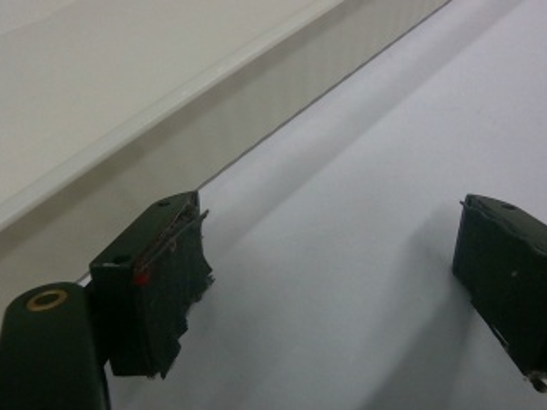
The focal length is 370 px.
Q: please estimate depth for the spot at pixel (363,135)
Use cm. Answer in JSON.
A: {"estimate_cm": 12.8}
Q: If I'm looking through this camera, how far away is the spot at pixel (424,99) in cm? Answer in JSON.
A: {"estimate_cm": 13.4}
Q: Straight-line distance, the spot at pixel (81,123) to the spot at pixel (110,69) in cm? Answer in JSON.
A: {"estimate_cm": 2.8}
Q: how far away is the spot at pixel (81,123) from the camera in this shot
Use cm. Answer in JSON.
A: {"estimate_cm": 13.9}
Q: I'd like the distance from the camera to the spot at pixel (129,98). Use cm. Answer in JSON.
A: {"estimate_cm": 14.3}
